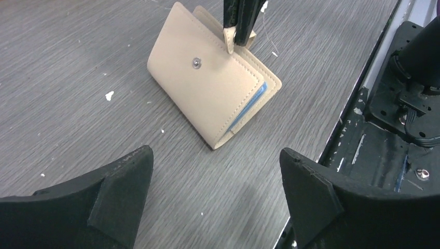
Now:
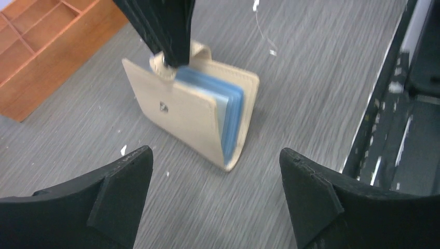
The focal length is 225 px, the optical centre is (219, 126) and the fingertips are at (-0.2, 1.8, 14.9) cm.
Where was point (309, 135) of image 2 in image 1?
[297, 128]
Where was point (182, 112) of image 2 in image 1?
[217, 77]
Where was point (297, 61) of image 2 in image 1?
[293, 68]
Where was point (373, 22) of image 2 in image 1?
[349, 59]
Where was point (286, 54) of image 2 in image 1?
[285, 59]
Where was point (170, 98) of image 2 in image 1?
[214, 61]
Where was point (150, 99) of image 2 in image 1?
[181, 51]
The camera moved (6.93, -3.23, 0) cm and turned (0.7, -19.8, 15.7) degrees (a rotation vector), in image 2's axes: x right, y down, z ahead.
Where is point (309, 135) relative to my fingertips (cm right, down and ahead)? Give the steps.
Match in image 1: (297, 128)
Lens distortion: small
With the camera's turn undone = (297, 128) rotated by (-0.7, 19.8, -15.7) degrees = (397, 94)
Shift in x = 397 - 309 = 88 px
Pixels from centre = 397 - 219 = 178 px
Depth = (focal length * move right - pixels from centre * move ahead) / shift = (225 * 6.93 - 178 * 0) / 88 = (1559.25 - 0) / 88 = 1559.25 / 88 = 17.7 cm
Right of the camera = (x - centre x) * depth / focal length = (309 - 219) * 17.7 / 225 = 7.1 cm
Down from the camera = (y - centre y) * depth / focal length = (135 - 126) * 17.7 / 225 = 0.7 cm
Offset = (right, down, depth) - fingertips = (7.1, 0.7, 17.7) - (-0.2, 1.8, 14.9) = (7.3, -1.1, 2.8) cm
If I closed now, would that point be between the fingertips? no
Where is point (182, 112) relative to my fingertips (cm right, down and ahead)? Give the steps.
Match in image 1: (217, 77)
Lens distortion: small
With the camera's turn undone = (217, 77) rotated by (-0.7, 19.8, -15.7) degrees = (283, 69)
Shift in x = 283 - 182 = 101 px
Pixels from centre = 283 - 219 = 64 px
Depth = (focal length * move right - pixels from centre * move ahead) / shift = (225 * 6.93 - 64 * 0) / 101 = (1559.25 - 0) / 101 = 1559.25 / 101 = 15.4 cm
Right of the camera = (x - centre x) * depth / focal length = (182 - 219) * 15.4 / 225 = -2.5 cm
Down from the camera = (y - centre y) * depth / focal length = (112 - 126) * 15.4 / 225 = -1.0 cm
Offset = (right, down, depth) - fingertips = (-2.5, -1.0, 15.4) - (-0.2, 1.8, 14.9) = (-2.3, -2.8, 0.5) cm
If I closed now, would that point be between the fingertips? no
